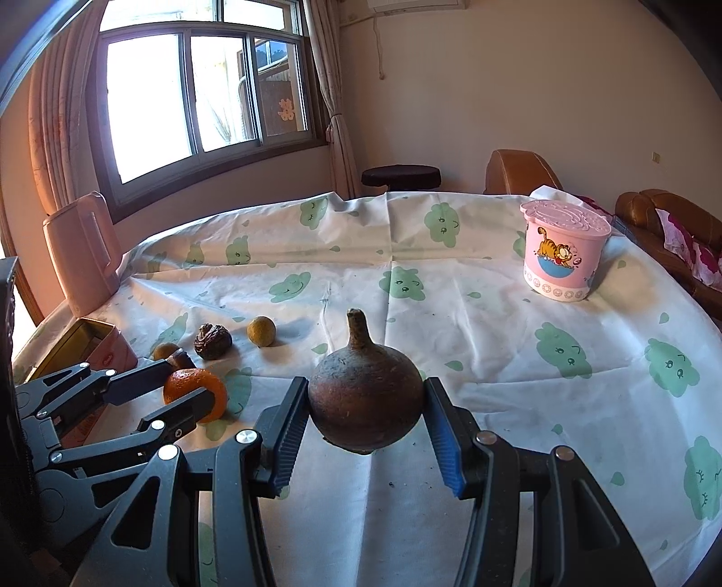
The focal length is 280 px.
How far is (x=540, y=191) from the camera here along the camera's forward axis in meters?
0.347

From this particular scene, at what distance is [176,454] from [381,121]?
258.1 centimetres

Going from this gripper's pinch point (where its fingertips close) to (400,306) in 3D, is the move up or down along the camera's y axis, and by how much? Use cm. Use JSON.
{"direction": "up", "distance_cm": 4.1}

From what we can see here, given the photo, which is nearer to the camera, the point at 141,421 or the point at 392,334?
the point at 141,421

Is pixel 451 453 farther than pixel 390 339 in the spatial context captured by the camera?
No

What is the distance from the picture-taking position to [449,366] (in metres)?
0.186

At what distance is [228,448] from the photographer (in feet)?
0.220

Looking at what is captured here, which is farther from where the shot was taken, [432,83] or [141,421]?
[432,83]

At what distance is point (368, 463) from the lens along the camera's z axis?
0.136 m

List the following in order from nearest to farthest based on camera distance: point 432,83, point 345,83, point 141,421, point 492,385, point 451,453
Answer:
point 451,453, point 141,421, point 492,385, point 432,83, point 345,83

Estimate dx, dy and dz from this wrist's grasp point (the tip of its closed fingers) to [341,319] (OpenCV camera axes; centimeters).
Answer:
(-2.1, -3.0, 11.2)

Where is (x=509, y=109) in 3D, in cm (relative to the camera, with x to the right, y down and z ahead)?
(114.0, -158.5, 152.2)

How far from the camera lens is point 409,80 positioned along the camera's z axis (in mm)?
1684

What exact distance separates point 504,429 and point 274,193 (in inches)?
73.71

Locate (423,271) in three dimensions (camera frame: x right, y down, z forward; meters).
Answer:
(0.066, -0.044, 0.299)

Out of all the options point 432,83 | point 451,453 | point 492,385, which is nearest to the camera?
point 451,453

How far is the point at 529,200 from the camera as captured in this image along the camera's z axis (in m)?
0.333

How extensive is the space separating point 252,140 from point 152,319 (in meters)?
1.695

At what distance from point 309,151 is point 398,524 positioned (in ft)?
7.364

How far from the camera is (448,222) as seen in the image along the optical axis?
1.052 ft

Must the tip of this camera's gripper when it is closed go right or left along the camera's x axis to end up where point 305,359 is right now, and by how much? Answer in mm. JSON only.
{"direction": "left", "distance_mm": 47}

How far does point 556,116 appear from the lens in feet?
4.464

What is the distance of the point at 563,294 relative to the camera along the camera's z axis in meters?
0.228

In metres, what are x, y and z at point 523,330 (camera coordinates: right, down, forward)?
(0.136, 0.016, 0.209)

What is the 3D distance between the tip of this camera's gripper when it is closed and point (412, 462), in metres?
0.053

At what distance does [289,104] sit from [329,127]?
39.2cm

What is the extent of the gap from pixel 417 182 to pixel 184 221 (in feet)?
4.955
